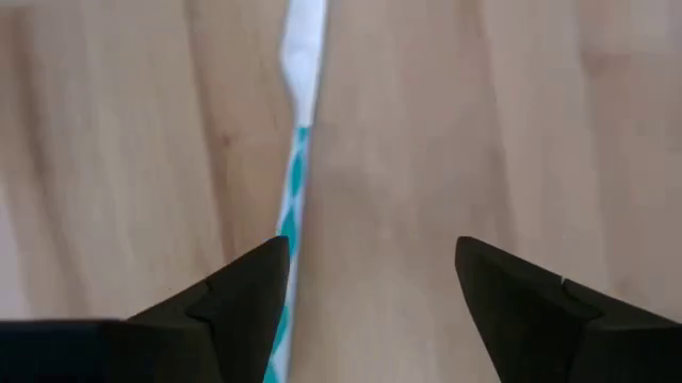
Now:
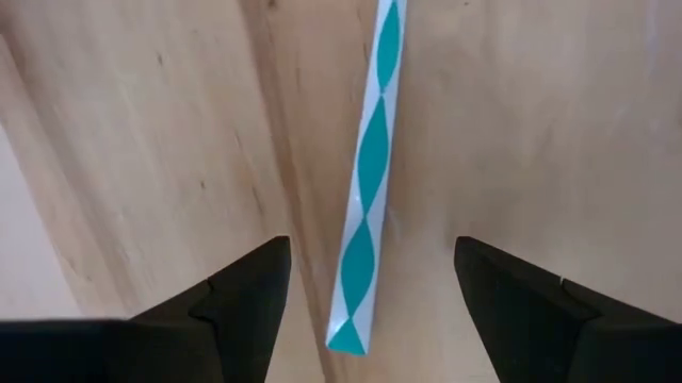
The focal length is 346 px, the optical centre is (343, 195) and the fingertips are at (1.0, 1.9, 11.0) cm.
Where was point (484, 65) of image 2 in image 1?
[358, 183]
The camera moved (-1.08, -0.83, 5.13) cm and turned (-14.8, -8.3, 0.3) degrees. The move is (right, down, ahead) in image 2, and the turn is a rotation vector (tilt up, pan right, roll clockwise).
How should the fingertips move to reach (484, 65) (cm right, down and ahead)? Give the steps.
Match in image 1: (358, 183)
Lens distortion: small
Corrected for the turn = (358, 183) rotated by (14.8, 8.3, -0.3) degrees = (411, 89)
Disparity in x = 411 − 484 = -73 px
Pixels from centre = 411 − 343 = 68 px
Depth = (focal length × move right − pixels from centre × move ahead) / disparity = (346 × (-1.08) − 68 × 5.13) / (-73) = (-373.68 − 348.84) / (-73) = -722.52 / (-73) = 9.9 cm
Right of the camera = (x − centre x) × depth / focal length = (484 − 343) × 9.9 / 346 = 4.0 cm
Down from the camera = (y − centre y) × depth / focal length = (65 − 195) × 9.9 / 346 = -3.7 cm
Offset = (right, down, depth) − fingertips = (4.0, -3.7, 9.9) − (1.0, 1.9, 11.0) = (3.0, -5.6, -1.1) cm
Between the fingers? no
